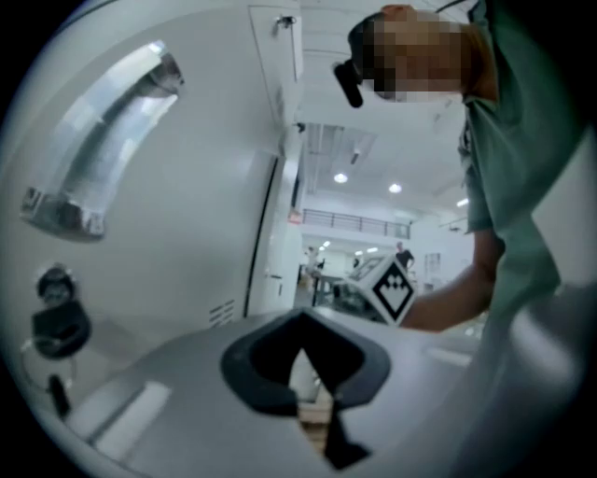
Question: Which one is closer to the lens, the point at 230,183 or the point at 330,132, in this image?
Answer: the point at 230,183

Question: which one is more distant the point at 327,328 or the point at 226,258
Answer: the point at 226,258

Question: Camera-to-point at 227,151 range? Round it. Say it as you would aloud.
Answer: thirteen centimetres

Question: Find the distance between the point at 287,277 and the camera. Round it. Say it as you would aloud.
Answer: fifty-five centimetres

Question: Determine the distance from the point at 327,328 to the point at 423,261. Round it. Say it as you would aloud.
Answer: six hundred ninety-six centimetres

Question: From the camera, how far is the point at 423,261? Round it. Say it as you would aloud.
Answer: four hundred seventy-two centimetres

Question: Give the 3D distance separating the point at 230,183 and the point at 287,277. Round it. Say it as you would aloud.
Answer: forty-five centimetres

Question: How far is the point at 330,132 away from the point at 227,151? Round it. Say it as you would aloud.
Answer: four hundred eighty-six centimetres

